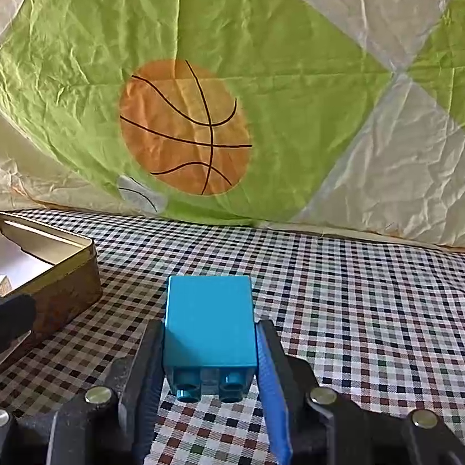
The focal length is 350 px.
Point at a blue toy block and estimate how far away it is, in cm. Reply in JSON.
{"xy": [208, 323], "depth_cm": 11.5}
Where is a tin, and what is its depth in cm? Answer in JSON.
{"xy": [46, 241], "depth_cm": 32.8}
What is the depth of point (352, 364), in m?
0.220
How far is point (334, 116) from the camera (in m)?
0.335
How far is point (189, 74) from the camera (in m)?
0.344
